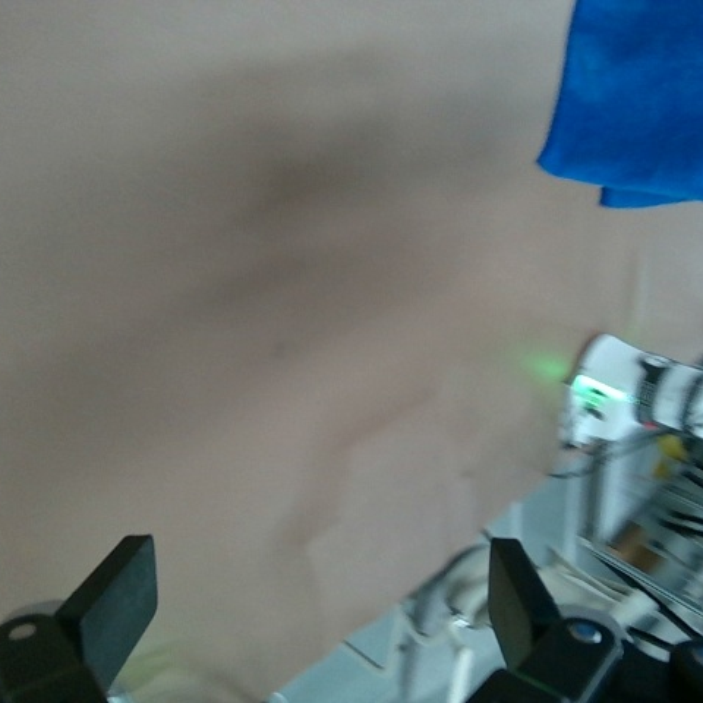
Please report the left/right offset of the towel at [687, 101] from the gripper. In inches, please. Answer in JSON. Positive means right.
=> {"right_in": 9.1}
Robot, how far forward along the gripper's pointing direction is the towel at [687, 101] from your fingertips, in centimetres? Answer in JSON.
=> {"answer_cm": 23.3}
